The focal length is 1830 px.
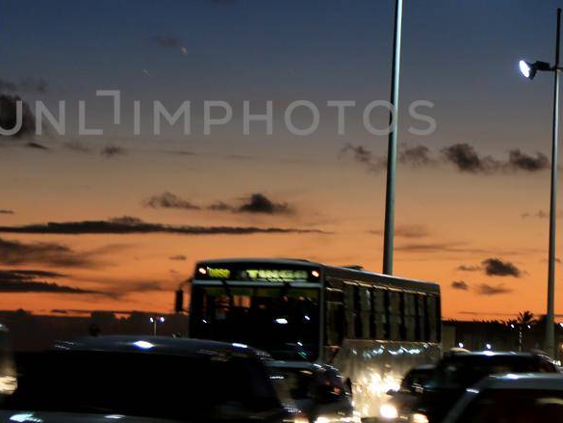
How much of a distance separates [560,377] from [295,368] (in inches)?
648

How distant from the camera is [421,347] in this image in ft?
139

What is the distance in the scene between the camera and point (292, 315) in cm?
3478

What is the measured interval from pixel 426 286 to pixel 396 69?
5.71 meters

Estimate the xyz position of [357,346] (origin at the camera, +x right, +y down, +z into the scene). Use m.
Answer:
(1.52, 2.70, 37.00)

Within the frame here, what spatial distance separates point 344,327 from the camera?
3615 centimetres

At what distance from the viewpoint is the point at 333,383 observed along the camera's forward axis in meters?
27.8

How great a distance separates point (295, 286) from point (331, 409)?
26.2ft

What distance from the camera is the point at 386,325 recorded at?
39.5 m

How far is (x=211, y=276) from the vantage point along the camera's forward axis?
35874 mm

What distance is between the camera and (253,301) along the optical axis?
115 feet

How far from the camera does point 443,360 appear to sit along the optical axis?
1045 inches

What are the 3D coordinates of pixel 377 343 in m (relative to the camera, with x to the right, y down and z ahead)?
(2.01, 2.76, 38.68)

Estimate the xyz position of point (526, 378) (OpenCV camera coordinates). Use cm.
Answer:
(147, 99, 1110)

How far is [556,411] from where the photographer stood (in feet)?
35.0
